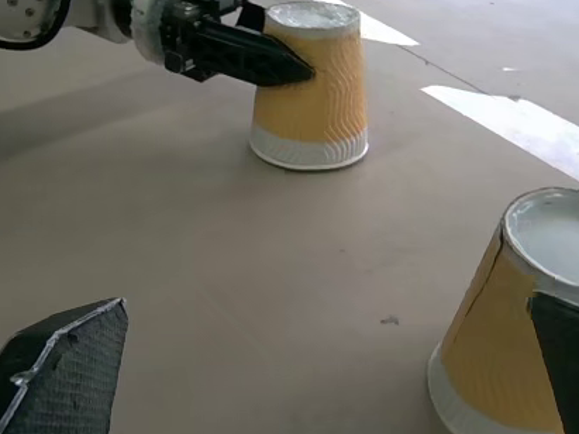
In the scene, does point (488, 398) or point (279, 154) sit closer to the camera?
point (488, 398)

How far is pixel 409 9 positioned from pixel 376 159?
0.26 m

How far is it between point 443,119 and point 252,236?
17.7 cm

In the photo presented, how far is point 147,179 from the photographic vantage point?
0.34 m

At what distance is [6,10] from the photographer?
336 millimetres

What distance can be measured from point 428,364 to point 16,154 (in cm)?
28.9

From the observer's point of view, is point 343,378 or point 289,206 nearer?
point 343,378

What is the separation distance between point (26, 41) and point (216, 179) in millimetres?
156

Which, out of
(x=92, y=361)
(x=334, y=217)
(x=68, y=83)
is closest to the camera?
(x=92, y=361)

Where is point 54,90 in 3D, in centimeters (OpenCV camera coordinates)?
(-18.0, -9.6, 42.5)

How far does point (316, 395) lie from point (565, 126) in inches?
10.98

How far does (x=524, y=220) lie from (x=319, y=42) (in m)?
0.18

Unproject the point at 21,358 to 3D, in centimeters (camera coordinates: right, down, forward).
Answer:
(-3.5, 1.8, 7.0)

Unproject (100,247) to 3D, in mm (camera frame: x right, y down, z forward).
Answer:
(-102, 16, 297)

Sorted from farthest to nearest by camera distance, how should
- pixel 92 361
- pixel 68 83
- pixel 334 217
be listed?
pixel 68 83 > pixel 334 217 > pixel 92 361

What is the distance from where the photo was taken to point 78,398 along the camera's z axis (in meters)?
0.08

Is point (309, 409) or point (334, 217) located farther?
point (334, 217)

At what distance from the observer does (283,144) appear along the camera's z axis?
1.140 ft

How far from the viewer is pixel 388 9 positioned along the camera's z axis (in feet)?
1.81

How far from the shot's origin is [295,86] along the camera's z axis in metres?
0.34

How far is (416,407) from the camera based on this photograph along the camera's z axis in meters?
0.22

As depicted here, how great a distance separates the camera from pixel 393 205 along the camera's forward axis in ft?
1.07

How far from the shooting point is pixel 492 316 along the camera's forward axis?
191mm
